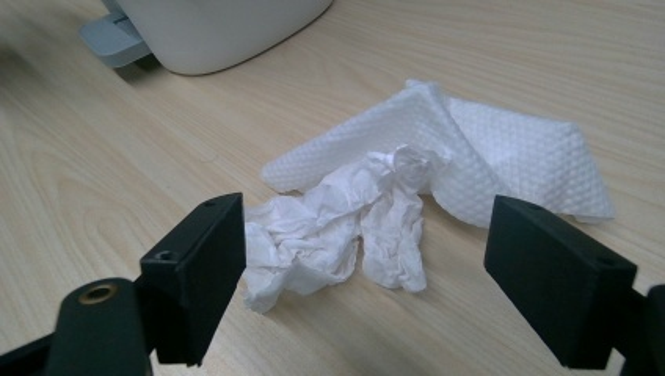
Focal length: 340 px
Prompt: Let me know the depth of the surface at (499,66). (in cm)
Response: The depth is 23.1 centimetres.

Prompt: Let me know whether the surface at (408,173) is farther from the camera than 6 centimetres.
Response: yes

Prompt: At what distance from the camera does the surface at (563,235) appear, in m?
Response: Depth: 0.073 metres.

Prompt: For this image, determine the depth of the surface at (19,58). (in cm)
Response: Approximately 31.2 centimetres.

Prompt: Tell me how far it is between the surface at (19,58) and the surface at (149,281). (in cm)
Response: It's about 37.9 centimetres.

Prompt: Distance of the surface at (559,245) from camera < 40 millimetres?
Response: no

